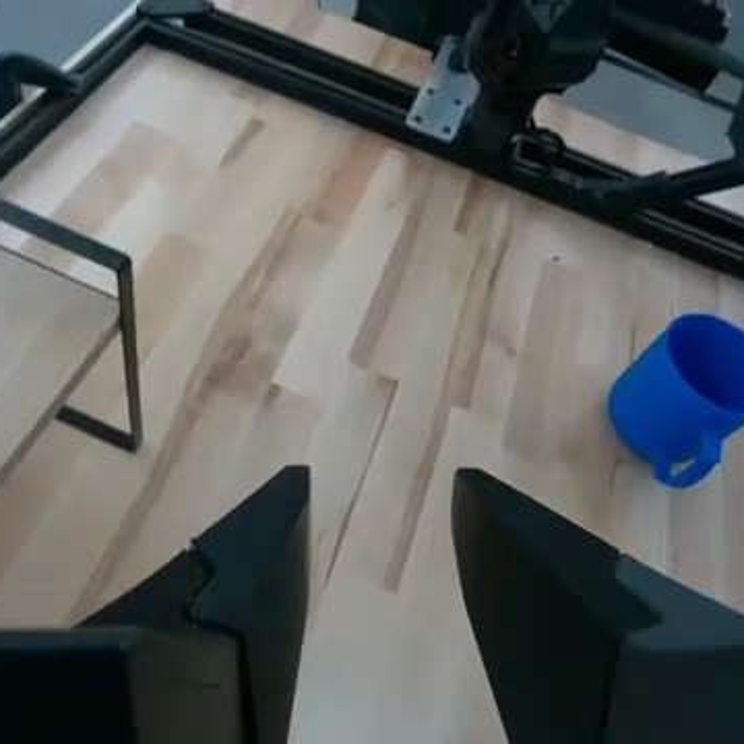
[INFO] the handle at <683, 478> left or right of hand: Right.
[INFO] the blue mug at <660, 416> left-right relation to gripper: Right.
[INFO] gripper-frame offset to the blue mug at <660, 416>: Right by 0.231 m / down by 0.134 m / forward by 0.347 m.
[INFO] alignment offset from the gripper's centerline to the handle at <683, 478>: Right by 0.241 m / down by 0.170 m.
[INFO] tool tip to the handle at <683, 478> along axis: 0.320 m.
